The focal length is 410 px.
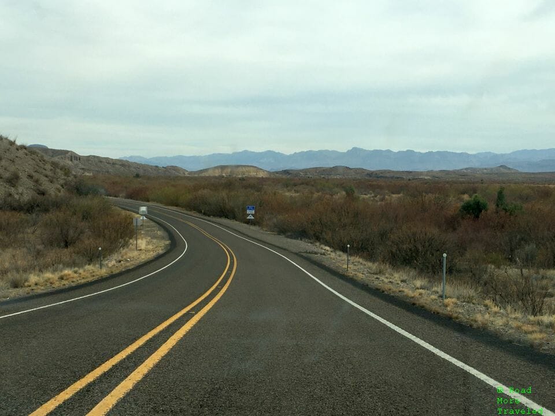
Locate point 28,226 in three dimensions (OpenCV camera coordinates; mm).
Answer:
(-18552, 1354, 30234)

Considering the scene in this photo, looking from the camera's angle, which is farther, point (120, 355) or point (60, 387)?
point (120, 355)

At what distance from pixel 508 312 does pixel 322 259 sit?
13000mm

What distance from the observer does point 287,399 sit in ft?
13.9

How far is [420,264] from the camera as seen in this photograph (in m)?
20.8

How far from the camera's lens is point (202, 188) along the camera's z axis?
7188 centimetres

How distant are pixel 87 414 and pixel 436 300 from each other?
28.4ft

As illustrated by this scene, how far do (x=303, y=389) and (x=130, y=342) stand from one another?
3045 mm

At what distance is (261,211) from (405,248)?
30058mm

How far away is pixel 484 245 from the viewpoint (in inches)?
1022

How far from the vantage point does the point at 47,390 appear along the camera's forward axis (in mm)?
4422

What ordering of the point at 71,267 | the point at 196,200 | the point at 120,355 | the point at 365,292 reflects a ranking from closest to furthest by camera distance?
1. the point at 120,355
2. the point at 365,292
3. the point at 71,267
4. the point at 196,200

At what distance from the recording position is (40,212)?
3581 centimetres

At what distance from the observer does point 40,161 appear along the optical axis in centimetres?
4734

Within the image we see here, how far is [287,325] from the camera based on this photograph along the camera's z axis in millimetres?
7527

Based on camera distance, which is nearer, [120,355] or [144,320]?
[120,355]

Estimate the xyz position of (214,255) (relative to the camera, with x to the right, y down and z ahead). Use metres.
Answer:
(-3.75, 2.82, 24.06)

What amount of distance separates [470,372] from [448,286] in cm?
781

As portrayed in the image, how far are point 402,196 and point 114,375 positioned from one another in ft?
186

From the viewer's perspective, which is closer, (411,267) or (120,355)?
(120,355)

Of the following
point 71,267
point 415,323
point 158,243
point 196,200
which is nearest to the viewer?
point 415,323

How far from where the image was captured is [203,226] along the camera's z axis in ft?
148

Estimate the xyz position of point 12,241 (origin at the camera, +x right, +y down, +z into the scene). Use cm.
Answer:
(-1681, 214, 2578)
